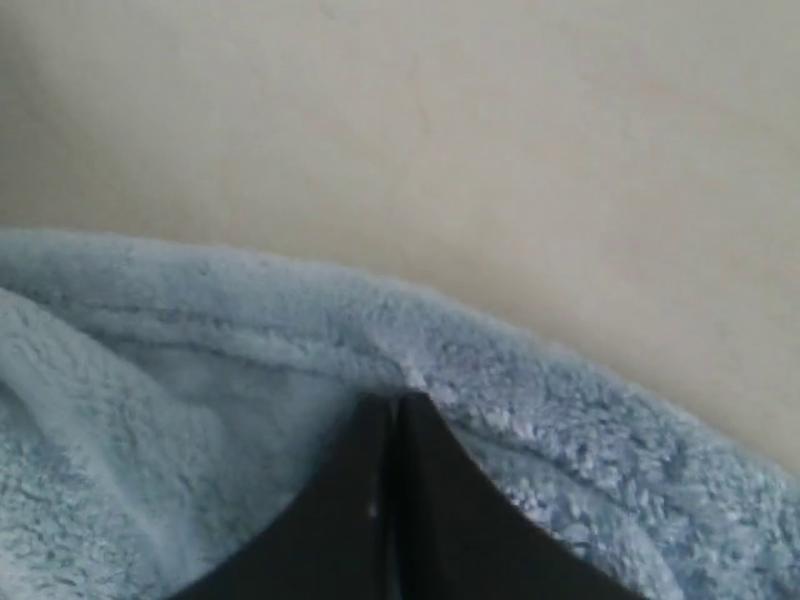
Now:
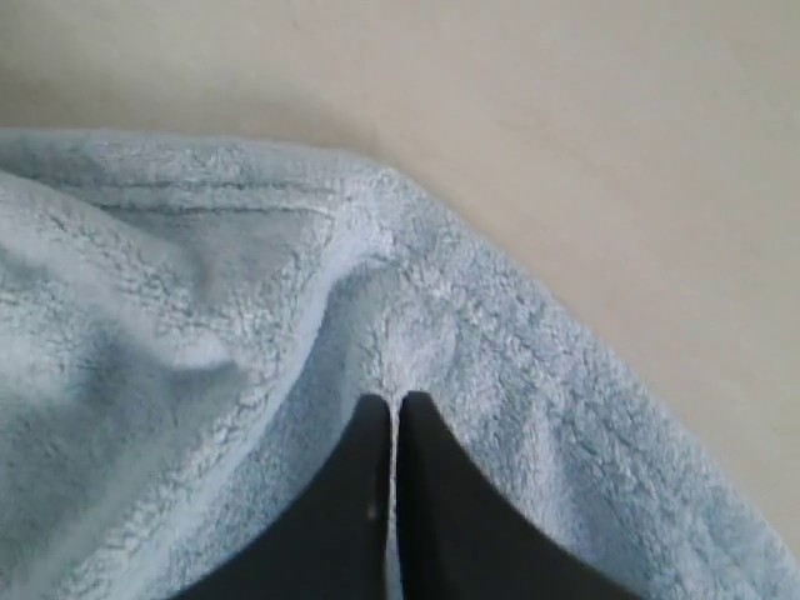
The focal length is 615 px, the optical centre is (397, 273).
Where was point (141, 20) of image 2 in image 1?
[148, 40]
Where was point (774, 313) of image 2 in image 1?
out of view
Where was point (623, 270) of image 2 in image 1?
out of view
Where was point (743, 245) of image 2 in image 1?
out of view
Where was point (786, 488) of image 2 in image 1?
out of view
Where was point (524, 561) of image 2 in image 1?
on the gripper
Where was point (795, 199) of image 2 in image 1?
out of view
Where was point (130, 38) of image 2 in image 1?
[136, 60]
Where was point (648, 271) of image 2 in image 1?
out of view
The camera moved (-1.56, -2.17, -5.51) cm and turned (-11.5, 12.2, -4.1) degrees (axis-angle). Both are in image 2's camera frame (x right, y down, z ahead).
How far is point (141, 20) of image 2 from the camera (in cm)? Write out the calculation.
In image 1: (148, 40)
Lens distortion: small
Corrected for the turn = (148, 40) rotated by (11.5, -12.2, 4.1) degrees = (-37, -186)
Disparity in y = -186 − 20 = -206 px
Pixels from centre = -186 − 273 = -459 px
Depth = (focal length × move down − pixels from centre × move ahead) ÷ disparity = (615 × (-2.17) − (-459) × (-5.51)) ÷ (-206) = (-1334.55 − 2529.09) ÷ (-206) = -3863.64 ÷ (-206) = 18.8 cm
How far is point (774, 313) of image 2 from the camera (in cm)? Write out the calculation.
In image 1: out of view, so can't triangulate
Estimated depth ≈ 18.3 cm
